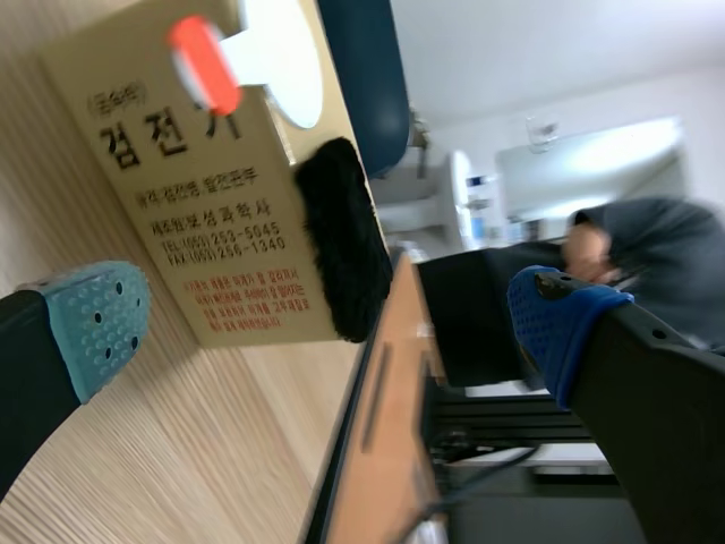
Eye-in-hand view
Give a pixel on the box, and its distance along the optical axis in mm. 170,215, 228 millimetres
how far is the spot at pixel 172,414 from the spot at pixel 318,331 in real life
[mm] 100 millimetres
